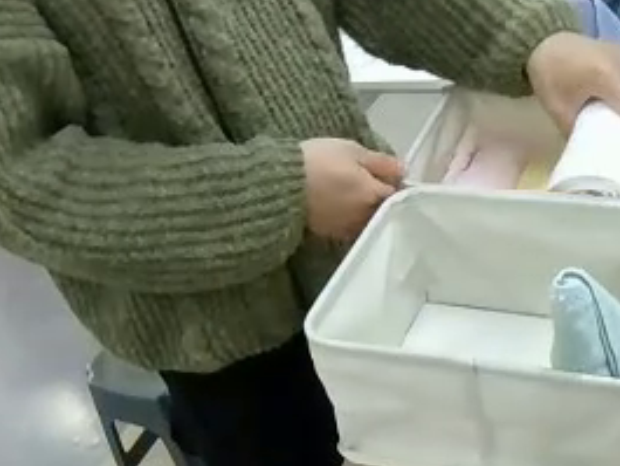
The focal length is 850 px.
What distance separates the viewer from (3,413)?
2.26 m

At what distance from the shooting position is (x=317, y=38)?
0.81 m

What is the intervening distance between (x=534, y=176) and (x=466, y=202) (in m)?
0.20

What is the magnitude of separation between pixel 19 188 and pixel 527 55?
20.53 inches

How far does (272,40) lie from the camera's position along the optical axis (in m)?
0.77

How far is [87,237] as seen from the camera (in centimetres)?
61.8

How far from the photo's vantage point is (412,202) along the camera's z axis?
775 mm

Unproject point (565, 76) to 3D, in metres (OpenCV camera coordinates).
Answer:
(0.250, -0.162, 0.817)

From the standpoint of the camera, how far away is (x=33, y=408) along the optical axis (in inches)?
88.53

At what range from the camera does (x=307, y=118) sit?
2.650 feet

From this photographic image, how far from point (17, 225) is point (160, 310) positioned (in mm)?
230

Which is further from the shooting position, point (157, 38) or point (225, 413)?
point (225, 413)

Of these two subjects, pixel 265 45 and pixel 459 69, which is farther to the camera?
pixel 459 69

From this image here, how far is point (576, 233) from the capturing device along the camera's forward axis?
71.9cm

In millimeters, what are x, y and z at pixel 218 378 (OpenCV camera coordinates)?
(-100, 154, 906)

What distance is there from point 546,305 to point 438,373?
0.768ft

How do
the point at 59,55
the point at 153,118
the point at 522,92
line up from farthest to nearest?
the point at 522,92 → the point at 153,118 → the point at 59,55

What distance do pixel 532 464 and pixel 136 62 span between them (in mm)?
443

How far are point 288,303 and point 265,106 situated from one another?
221mm

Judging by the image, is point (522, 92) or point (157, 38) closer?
point (157, 38)

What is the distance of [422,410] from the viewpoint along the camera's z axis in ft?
2.03

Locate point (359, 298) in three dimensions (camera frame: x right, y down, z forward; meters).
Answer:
(0.041, 0.054, 0.709)

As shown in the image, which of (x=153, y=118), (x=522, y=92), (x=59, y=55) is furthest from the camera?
(x=522, y=92)
